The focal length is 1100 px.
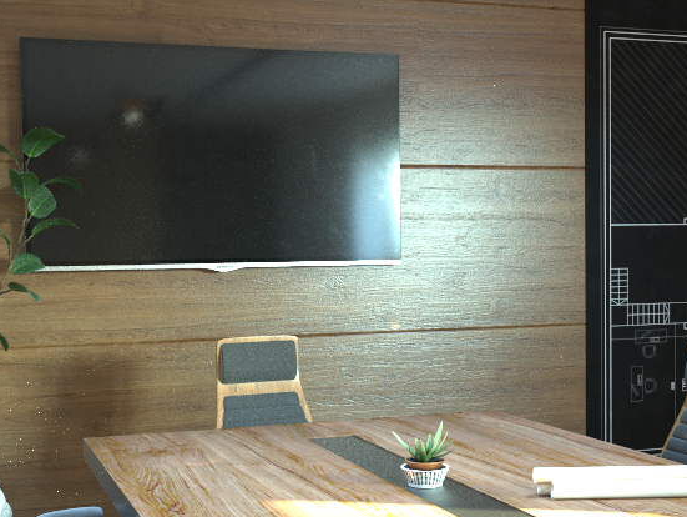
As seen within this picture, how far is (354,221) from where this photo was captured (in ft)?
20.0

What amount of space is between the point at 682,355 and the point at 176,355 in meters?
3.27

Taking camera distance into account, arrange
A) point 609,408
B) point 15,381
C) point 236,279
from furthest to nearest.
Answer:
1. point 609,408
2. point 236,279
3. point 15,381

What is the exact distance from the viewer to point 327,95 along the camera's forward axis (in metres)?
6.03

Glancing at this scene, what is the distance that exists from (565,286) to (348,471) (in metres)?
3.37

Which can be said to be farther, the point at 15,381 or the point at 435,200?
the point at 435,200

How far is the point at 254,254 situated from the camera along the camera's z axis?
590 cm

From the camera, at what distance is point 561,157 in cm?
661

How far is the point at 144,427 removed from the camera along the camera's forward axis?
5768 millimetres

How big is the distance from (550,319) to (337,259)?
1.42 m

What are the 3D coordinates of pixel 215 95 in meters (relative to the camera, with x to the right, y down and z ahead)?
(-0.67, -0.85, 5.82)

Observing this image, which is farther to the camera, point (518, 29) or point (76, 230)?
point (518, 29)

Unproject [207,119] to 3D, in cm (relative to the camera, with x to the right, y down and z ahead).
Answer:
(-71, -73, 581)

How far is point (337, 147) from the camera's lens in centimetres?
606

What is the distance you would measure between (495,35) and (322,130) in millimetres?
1235

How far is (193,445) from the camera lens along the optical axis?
4080 mm

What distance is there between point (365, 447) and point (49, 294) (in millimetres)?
2307

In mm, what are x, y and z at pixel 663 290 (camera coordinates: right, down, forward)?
(2018, 202, 6973)

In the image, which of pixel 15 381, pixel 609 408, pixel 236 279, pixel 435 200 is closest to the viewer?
pixel 15 381

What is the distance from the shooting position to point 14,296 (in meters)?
5.55

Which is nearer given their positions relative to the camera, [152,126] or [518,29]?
[152,126]

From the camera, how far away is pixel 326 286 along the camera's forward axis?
6.11 metres

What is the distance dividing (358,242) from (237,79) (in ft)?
3.60
